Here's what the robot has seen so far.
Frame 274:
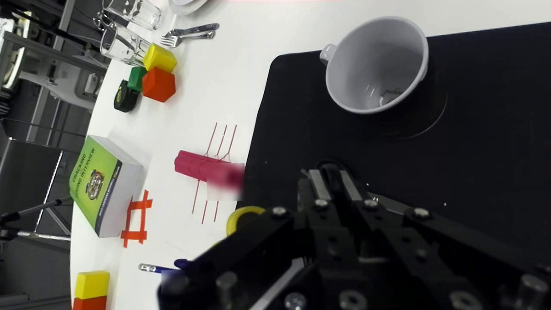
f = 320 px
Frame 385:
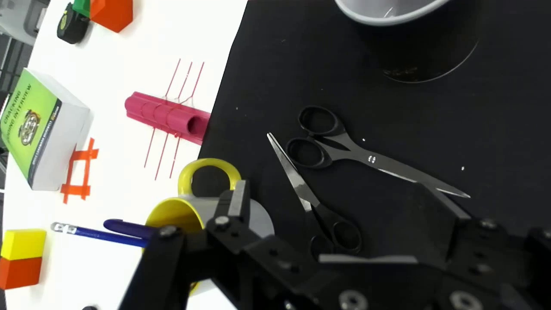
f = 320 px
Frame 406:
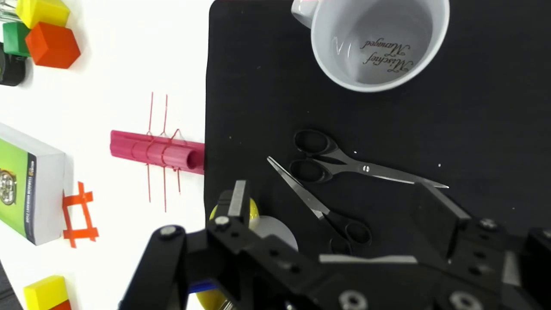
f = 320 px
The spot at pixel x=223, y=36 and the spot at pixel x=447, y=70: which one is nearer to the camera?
The spot at pixel x=447, y=70.

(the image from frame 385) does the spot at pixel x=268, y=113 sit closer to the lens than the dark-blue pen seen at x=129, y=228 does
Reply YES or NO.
NO.

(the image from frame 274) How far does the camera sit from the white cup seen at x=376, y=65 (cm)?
33.2 centimeters.

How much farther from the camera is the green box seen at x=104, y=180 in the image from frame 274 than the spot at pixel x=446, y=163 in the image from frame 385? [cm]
45.7 centimeters.

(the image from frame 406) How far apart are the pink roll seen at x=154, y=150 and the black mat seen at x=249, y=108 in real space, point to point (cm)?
15.1 centimeters.

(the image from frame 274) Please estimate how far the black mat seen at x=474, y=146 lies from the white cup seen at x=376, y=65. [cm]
12.4 centimeters.

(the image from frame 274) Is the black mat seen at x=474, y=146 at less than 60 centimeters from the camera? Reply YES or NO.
YES.

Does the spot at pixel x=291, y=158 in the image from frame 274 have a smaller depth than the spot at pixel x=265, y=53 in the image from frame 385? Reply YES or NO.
NO.

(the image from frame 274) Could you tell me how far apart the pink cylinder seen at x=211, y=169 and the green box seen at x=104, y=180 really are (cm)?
34.8 centimeters.

